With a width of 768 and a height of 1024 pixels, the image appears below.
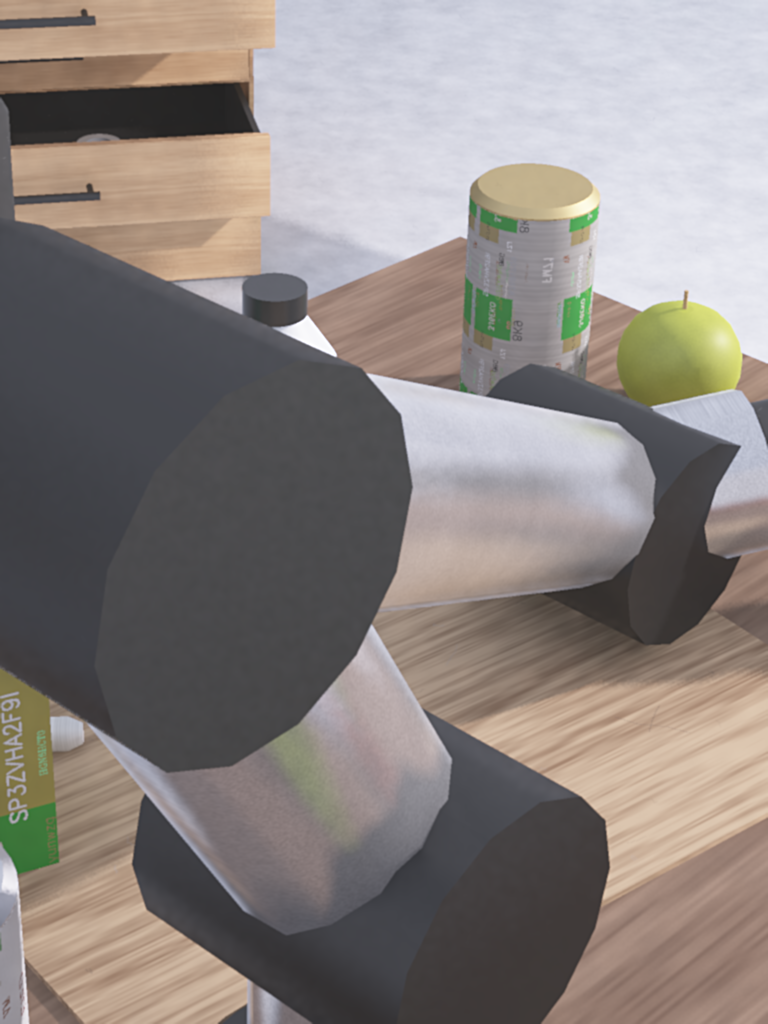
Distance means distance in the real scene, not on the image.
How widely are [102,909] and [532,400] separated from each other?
0.295m

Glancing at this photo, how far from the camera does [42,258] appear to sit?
1.607 ft

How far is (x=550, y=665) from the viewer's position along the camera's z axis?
96.7cm

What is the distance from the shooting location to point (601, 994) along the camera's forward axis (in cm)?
79.7

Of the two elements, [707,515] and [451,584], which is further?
[707,515]

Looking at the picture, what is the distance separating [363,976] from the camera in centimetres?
59.2

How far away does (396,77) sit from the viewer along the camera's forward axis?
136.45 inches

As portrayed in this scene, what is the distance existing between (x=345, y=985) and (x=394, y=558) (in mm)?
149

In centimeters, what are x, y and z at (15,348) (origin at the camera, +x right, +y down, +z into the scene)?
(-7.7, -3.4, 46.4)

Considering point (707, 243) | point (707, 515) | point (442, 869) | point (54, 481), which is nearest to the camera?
point (54, 481)

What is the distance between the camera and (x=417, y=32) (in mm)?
3647

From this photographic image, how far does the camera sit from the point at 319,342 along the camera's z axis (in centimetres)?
101.7

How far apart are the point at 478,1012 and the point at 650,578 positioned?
0.344 meters

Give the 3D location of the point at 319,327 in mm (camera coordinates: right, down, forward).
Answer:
(-36, -103, 1245)

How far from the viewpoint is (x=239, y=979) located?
2.609 ft

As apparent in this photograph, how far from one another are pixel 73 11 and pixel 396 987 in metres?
2.057

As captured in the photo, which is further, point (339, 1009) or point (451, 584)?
point (451, 584)
